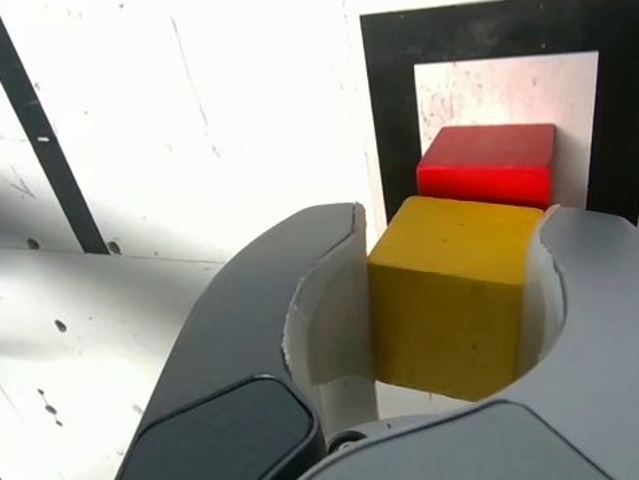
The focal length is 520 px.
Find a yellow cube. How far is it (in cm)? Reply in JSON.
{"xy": [444, 305], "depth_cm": 12.3}
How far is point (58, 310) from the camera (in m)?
0.345
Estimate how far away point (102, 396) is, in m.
0.387
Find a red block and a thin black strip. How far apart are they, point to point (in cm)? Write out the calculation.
Red block: at (494, 164), depth ≈ 16.1 cm
Thin black strip: at (54, 164), depth ≈ 27.4 cm
Offset across the image ≈ 20.5 cm
Depth offset = 27.4 - 16.1 = 11.3 cm
Distance = √(offset across the image² + depth offset²) = √(20.5² + 11.3²) = 23.4 cm
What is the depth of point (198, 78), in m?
0.219
